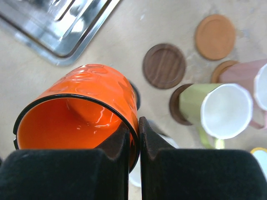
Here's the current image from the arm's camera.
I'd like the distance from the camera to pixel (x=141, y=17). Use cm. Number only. 31.4
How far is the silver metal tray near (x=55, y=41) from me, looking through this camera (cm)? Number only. 29.7
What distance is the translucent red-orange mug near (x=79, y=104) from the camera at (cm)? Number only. 17.3
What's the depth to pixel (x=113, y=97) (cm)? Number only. 11.6
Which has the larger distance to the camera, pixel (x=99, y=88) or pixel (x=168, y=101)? pixel (x=168, y=101)
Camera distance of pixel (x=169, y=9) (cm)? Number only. 31.9
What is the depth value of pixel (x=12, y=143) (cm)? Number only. 31.3
